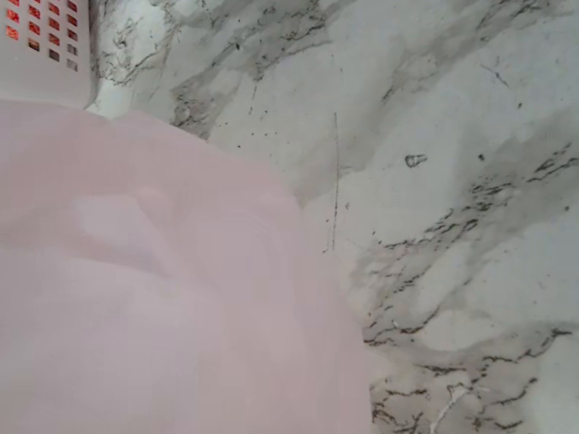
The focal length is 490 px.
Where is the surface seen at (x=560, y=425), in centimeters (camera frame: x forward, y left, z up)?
(14.0, -8.1, -5.8)

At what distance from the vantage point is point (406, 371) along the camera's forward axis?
0.177m

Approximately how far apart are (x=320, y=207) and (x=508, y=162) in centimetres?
8.0

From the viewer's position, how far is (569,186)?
0.479ft

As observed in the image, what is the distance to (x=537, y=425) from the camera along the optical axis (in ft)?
0.474

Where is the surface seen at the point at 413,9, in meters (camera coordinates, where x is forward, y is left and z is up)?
(0.193, -0.049, 0.075)

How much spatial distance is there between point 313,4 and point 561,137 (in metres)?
0.129

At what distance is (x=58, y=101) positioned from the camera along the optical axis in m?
0.342

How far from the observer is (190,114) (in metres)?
0.284

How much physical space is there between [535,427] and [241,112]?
184mm

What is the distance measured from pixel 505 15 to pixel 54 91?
284mm

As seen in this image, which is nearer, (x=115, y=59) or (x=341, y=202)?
(x=341, y=202)

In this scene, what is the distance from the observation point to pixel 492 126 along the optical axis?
0.165 meters

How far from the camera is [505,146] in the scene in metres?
0.161

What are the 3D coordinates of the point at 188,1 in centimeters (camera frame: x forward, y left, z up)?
(29.7, 5.7, 11.6)

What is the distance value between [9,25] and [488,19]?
27.7 cm

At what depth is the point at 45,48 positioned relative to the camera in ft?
1.089

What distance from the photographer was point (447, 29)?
18.1cm

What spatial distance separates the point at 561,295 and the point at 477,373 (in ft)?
0.119
